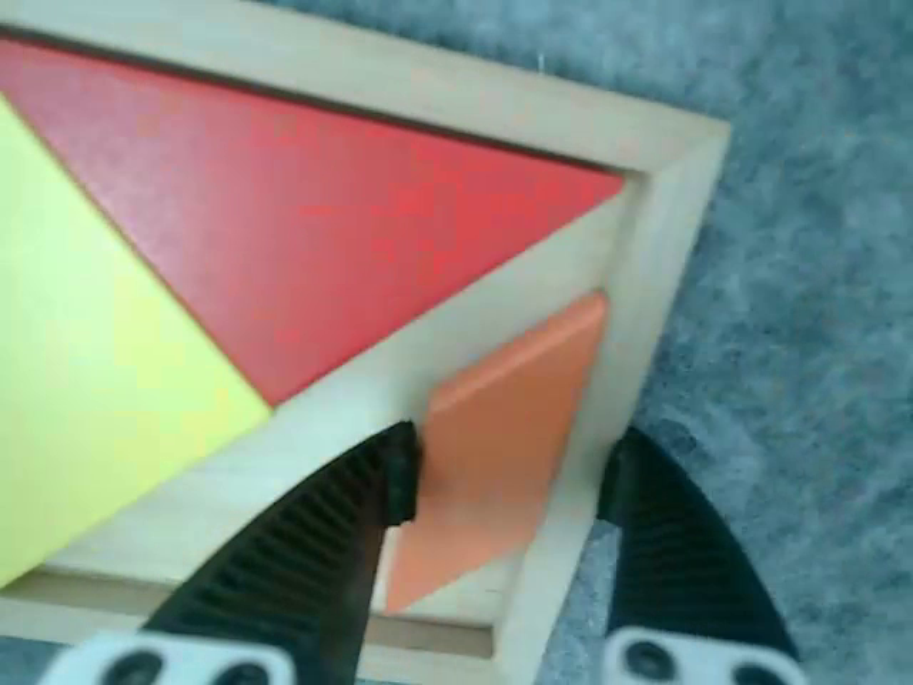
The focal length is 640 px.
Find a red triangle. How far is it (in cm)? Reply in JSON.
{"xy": [305, 227], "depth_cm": 10.6}
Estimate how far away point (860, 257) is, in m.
0.112
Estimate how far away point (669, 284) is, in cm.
11.0
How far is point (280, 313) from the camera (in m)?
0.112
